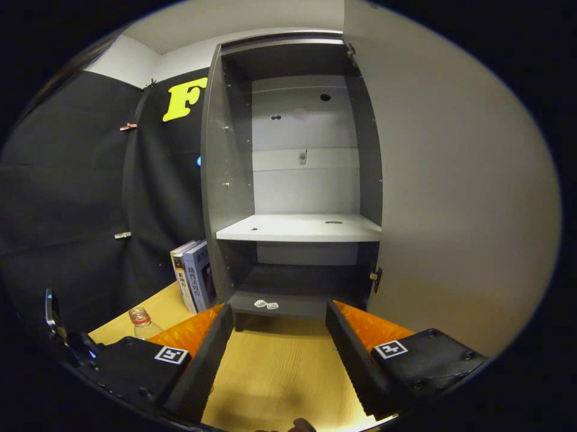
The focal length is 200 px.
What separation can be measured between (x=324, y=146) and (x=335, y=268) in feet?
1.49

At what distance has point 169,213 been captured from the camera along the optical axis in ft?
2.40

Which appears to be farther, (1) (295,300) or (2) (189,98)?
(2) (189,98)

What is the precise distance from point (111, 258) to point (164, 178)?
52.9 centimetres

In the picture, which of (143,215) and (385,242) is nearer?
(385,242)

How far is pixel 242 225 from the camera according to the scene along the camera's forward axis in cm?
45.6

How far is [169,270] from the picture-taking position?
2.495 ft

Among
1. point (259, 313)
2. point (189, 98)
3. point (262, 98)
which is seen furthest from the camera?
point (189, 98)

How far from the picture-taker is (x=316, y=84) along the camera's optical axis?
0.53m

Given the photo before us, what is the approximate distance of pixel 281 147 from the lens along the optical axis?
57.2 cm

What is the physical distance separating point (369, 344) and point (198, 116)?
0.98m

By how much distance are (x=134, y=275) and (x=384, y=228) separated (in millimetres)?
1131

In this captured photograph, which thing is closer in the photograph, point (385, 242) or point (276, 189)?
point (385, 242)

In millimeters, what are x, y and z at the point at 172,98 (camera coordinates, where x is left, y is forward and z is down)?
(604, 702, -732)

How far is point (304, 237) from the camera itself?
35.9 centimetres

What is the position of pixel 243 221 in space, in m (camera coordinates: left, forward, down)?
(0.120, 0.505, 0.015)

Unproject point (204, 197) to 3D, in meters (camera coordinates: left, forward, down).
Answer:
(0.165, 0.353, -0.044)

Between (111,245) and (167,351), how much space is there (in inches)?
38.35

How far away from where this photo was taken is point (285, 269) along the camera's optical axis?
2.079 ft

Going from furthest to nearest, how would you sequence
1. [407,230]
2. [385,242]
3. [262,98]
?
[262,98], [385,242], [407,230]

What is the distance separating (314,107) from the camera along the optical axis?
0.54 m

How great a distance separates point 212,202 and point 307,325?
0.43 meters

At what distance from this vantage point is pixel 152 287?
76.1 centimetres
